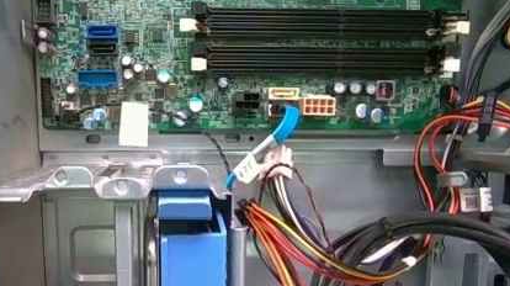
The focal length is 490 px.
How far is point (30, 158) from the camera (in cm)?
27.6
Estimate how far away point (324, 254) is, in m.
0.24
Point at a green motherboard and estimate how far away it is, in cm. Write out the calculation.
Pixel: (210, 16)
Endpoints: (33, 20), (442, 20)
Span in pixels = 442 − 33 = 409 px
True span ≈ 23.4 cm
Depth = focal length × true span ÷ span in pixels = 490 × 23.4 ÷ 409 = 28.0 cm
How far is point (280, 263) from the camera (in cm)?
25.1
